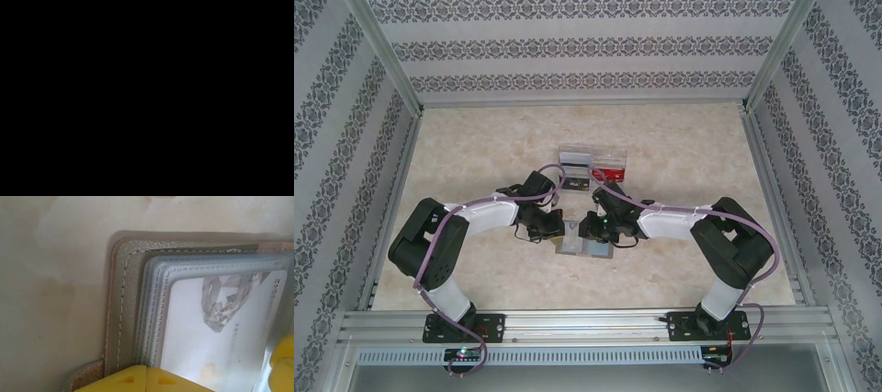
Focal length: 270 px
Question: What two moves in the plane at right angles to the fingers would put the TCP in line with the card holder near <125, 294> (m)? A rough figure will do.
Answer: 0.01 left and 0.03 up

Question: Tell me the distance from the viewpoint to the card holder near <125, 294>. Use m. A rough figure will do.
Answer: 0.08

